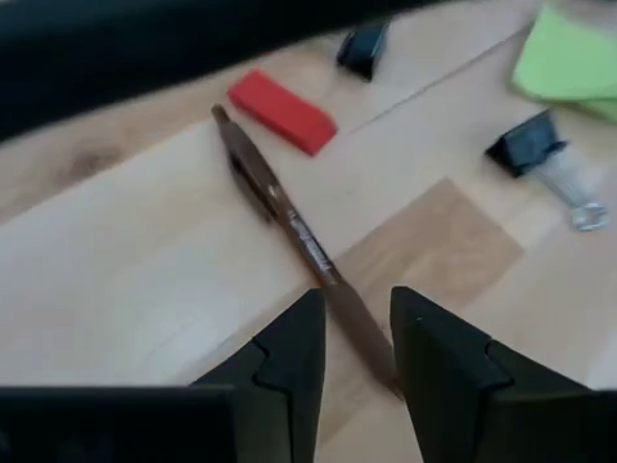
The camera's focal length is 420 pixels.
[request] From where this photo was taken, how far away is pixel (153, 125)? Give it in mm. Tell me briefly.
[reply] About 188mm.
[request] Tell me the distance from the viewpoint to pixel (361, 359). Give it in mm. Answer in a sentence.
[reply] Its depth is about 146mm.
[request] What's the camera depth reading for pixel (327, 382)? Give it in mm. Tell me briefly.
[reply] Looks like 142mm.
